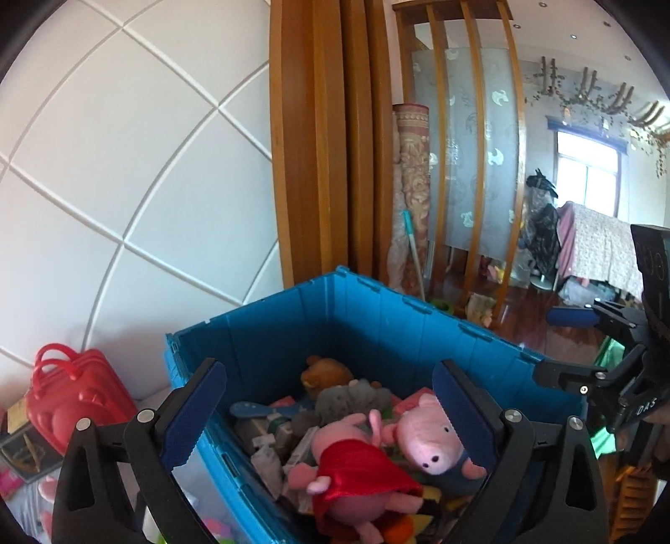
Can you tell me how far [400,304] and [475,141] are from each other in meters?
1.151

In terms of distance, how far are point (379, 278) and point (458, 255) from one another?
0.769 metres

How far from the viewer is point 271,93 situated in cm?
55.4

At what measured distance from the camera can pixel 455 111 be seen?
1036 millimetres

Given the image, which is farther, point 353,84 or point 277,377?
point 353,84

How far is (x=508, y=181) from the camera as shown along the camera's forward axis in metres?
1.004

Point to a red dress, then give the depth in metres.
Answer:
(360, 477), 0.193 metres

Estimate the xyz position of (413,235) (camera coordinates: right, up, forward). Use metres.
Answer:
(0.380, 0.236, 1.141)

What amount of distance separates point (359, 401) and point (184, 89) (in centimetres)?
83.5

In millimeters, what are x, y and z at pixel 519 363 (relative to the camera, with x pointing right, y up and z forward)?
(288, -118, 307)

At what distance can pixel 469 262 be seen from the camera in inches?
50.62

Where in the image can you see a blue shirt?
(456, 477)

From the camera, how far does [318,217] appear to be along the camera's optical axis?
0.774m

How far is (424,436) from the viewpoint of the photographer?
232 millimetres

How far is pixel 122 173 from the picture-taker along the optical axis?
0.415 metres

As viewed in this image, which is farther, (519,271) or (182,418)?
(519,271)

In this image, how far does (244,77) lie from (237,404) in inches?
34.07

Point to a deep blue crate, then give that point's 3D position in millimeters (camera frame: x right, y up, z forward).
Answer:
(377,318), at (94, -66, 526)

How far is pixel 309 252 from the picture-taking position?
791 mm
